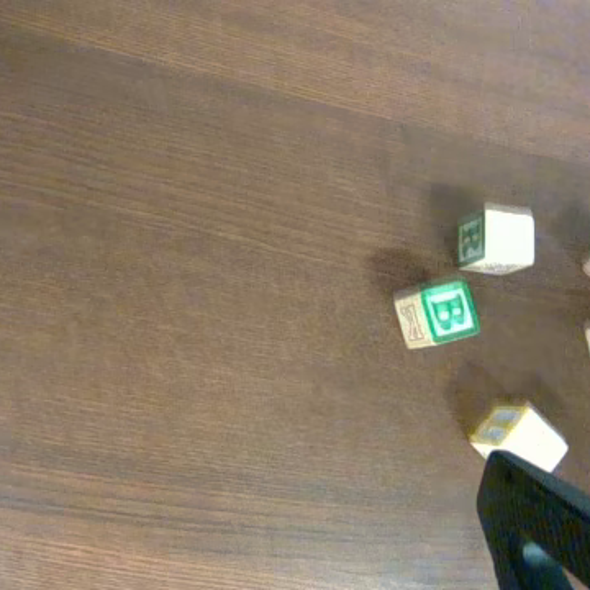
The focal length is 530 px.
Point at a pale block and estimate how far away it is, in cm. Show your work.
Location: (495, 231)
Edges: (496, 205), (496, 274)
Size in the image = 274 - 205 = 69 px
Actual size ~ 4.1 cm
Distance from the camera = focal length * actual size / size in the image = 530 * 4.1 / 69 = 31.5 cm
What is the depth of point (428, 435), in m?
0.312
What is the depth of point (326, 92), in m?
0.343
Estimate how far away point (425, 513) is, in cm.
30.3
